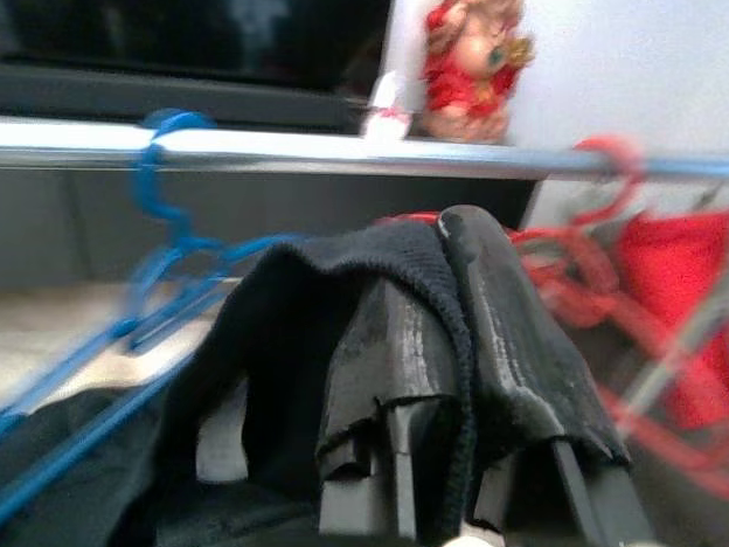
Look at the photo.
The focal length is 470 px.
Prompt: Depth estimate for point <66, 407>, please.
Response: 221 mm

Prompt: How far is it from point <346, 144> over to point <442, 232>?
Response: 273 mm

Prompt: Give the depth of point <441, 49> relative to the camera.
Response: 1110 mm

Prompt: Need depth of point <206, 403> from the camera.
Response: 131 mm

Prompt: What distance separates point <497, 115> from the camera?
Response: 1176 mm

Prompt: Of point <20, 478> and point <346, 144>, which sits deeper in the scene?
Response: Point <346, 144>

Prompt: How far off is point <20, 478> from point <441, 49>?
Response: 1148 mm

